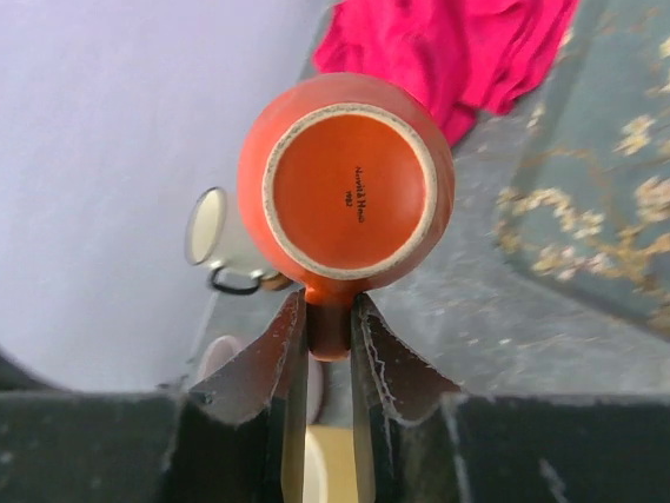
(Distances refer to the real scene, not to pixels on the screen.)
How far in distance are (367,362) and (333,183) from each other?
39 millimetres

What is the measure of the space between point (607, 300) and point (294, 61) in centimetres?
59.8

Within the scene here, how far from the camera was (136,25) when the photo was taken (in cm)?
63.9

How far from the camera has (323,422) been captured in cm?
48.8

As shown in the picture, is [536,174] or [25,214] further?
[25,214]

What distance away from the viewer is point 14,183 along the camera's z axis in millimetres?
635

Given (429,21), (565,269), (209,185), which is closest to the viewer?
(565,269)

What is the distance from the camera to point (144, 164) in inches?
27.76

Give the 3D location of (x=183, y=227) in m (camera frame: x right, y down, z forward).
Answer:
(-0.228, -0.036, 0.765)

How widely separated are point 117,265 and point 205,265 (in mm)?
259

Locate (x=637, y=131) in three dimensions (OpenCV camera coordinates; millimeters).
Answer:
(185, -73, 307)

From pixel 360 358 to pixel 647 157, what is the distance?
11.07 inches

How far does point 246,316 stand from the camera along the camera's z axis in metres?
0.659

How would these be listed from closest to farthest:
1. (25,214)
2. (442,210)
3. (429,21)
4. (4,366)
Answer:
(442,210), (4,366), (429,21), (25,214)

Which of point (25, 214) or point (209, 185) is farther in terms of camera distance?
point (209, 185)

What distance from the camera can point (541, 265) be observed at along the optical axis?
341 mm

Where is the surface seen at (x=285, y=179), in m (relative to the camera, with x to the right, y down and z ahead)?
(-0.010, -0.015, 0.107)

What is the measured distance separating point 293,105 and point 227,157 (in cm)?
67.6

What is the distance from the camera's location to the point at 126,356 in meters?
0.794

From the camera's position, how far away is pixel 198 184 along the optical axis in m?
0.753

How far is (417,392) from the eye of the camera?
0.076 meters

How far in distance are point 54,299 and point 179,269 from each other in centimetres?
17.5

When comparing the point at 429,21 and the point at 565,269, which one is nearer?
the point at 565,269
